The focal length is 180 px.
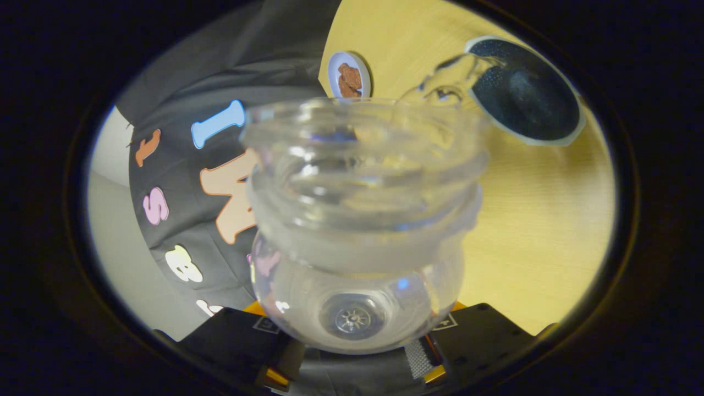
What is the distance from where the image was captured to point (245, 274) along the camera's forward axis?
2.086ft

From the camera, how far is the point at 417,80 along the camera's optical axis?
0.205 metres

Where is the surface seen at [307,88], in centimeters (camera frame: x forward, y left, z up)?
(58.8, 20.3, 56.6)

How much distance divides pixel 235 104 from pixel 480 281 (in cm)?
109.2

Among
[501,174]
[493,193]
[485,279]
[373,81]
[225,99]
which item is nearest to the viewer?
[501,174]

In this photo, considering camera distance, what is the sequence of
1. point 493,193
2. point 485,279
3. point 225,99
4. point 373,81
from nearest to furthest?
point 493,193 < point 485,279 < point 373,81 < point 225,99

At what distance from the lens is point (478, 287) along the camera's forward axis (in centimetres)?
28.6

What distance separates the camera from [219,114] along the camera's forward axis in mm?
531

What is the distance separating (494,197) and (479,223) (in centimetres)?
6.7

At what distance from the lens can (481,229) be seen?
0.799 feet

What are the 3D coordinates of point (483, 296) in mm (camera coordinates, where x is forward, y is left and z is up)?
(274, -285, -235)

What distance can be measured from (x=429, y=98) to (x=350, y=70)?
0.746ft

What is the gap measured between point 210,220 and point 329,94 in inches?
28.94

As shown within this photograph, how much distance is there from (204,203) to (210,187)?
0.085m

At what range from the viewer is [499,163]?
0.164m

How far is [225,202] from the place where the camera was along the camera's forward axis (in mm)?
593

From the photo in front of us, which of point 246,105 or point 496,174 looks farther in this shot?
point 246,105

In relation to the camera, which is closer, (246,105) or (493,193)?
(493,193)

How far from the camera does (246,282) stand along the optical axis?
64.0 cm

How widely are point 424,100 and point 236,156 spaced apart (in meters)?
0.694

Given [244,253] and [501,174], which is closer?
[501,174]

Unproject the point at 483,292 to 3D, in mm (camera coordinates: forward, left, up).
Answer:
(273, -278, -218)

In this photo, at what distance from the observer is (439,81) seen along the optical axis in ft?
0.563
